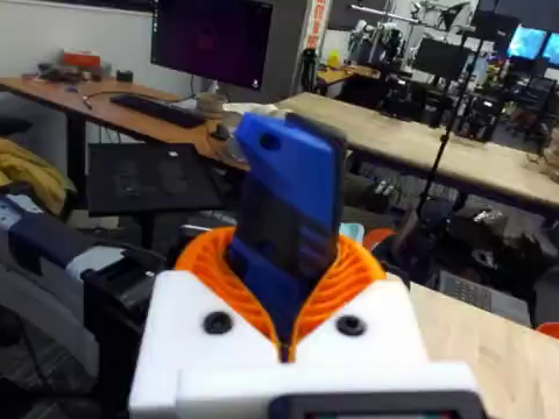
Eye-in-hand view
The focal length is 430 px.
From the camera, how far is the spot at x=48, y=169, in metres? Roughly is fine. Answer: Roughly 1.59 metres.
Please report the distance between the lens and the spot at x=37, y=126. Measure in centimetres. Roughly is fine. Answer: It's roughly 202 centimetres from the lens.
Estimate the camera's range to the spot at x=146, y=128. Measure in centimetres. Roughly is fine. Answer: 160 centimetres or so.
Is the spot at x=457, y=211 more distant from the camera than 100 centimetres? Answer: Yes.
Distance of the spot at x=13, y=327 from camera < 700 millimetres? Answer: No.
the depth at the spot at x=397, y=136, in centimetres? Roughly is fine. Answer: That's 227 centimetres.
